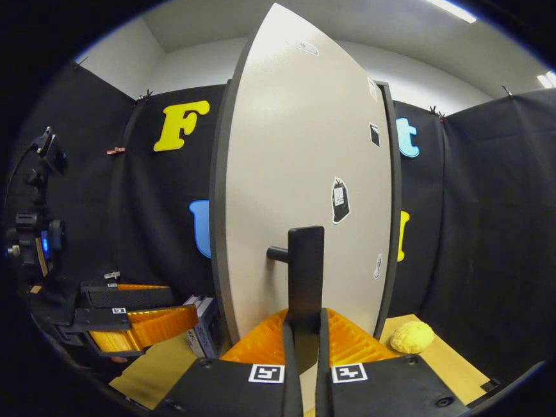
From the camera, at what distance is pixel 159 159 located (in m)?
0.830

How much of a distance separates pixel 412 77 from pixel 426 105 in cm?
31.4

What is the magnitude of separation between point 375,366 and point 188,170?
910 mm

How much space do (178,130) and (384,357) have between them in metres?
1.066

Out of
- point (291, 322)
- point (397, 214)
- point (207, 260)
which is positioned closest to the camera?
point (291, 322)

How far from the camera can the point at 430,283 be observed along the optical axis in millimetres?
822

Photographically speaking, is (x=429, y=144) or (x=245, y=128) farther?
(x=429, y=144)

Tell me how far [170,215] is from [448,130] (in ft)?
5.227

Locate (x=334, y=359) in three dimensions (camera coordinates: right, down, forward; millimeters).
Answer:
(23, 78, 67)

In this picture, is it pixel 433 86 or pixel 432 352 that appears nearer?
pixel 432 352

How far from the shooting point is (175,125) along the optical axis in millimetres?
842

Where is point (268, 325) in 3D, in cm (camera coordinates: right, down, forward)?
(-0.9, 8.4, 11.2)

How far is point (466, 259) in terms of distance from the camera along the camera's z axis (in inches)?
25.14

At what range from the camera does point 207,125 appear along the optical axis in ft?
2.722

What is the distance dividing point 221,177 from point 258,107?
0.213 feet

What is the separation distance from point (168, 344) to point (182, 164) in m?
0.797

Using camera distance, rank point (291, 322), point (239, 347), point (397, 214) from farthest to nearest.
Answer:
1. point (397, 214)
2. point (291, 322)
3. point (239, 347)

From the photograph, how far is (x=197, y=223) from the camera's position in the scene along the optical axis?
2.470 ft

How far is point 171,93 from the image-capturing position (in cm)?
87.1

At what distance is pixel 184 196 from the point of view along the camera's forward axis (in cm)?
80.3

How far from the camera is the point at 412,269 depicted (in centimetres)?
85.5

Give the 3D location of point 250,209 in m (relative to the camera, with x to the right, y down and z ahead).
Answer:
(-0.018, 0.000, 0.131)
